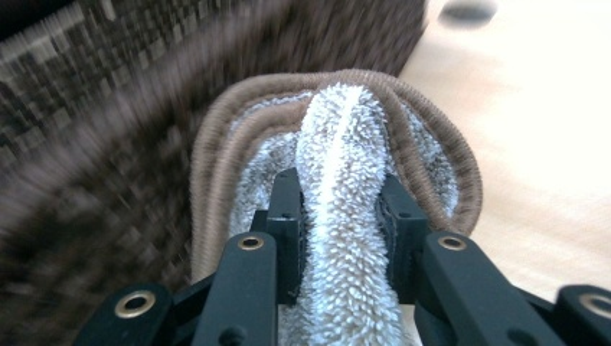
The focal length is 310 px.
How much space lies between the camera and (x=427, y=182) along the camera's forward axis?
107 mm

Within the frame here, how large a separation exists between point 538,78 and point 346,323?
0.811ft

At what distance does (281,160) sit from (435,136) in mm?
58

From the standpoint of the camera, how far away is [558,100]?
0.211 metres

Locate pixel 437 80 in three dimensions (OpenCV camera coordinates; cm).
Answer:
(10.2, -7.1, 24.0)

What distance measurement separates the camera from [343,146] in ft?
0.291

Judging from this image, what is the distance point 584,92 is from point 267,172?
23.8 centimetres

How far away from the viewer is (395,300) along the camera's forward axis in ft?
0.243

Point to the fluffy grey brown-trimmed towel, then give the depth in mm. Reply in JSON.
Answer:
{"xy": [339, 188], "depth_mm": 84}

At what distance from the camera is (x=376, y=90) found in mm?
95

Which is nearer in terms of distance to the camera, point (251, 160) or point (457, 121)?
point (251, 160)

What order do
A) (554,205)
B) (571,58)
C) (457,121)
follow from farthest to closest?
(571,58)
(457,121)
(554,205)

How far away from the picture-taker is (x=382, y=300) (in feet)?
0.234

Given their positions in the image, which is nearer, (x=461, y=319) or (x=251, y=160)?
(x=461, y=319)

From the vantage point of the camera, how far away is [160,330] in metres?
0.052

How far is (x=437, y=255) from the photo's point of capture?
6.6 cm

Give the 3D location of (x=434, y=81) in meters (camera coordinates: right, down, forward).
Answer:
(0.100, -0.070, 0.240)

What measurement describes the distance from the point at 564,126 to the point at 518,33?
0.110 metres
